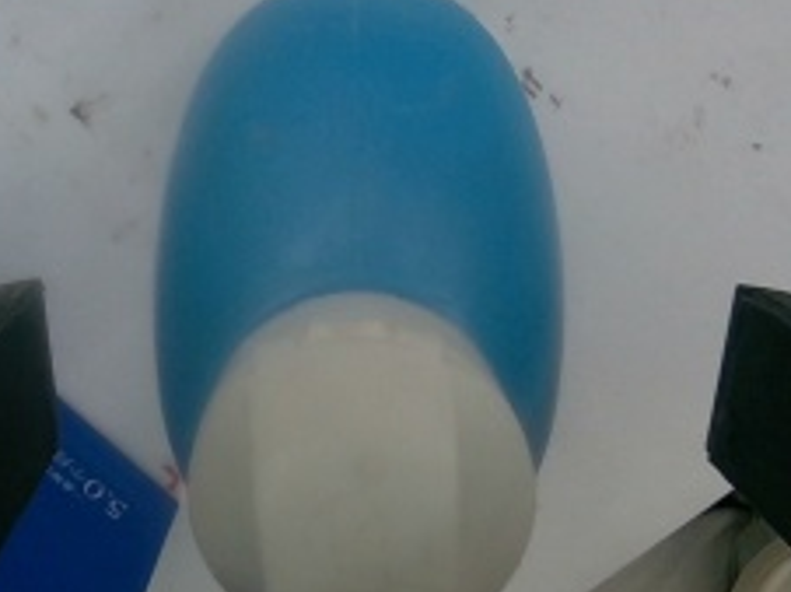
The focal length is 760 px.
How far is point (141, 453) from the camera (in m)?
0.28
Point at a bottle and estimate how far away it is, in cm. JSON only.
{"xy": [358, 299], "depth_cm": 7.7}
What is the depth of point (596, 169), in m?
0.25
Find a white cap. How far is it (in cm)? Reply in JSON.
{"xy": [362, 471], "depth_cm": 6.4}
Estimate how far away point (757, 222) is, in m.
0.25
